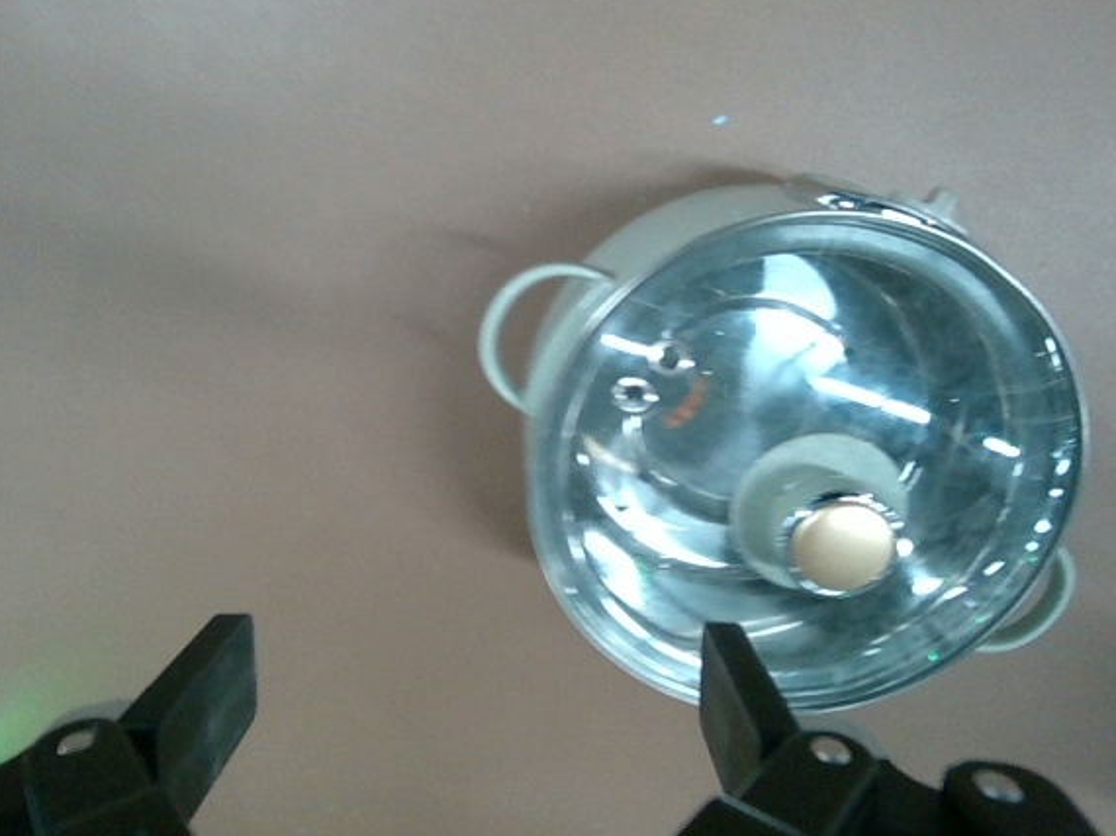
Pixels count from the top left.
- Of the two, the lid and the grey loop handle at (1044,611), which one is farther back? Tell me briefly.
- Probably the grey loop handle.
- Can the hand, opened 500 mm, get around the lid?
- yes
